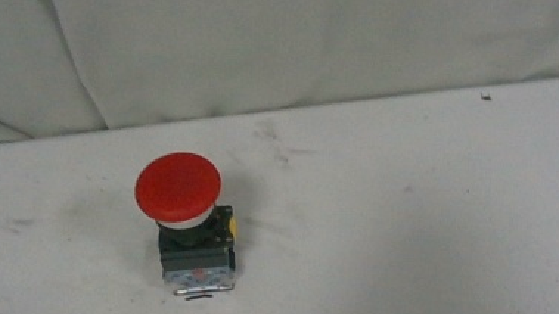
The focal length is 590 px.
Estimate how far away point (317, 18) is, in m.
0.31
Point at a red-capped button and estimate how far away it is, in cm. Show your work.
Pixel: (179, 186)
Endpoints: (136, 187), (220, 187)
Size in pixels = 220 − 136 = 84 px
Physical size ≈ 3.7 cm
Depth = focal length × physical size / size in pixels = 590 × 3.7 / 84 = 26.0 cm
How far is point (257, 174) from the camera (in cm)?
35.4
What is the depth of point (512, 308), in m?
0.30
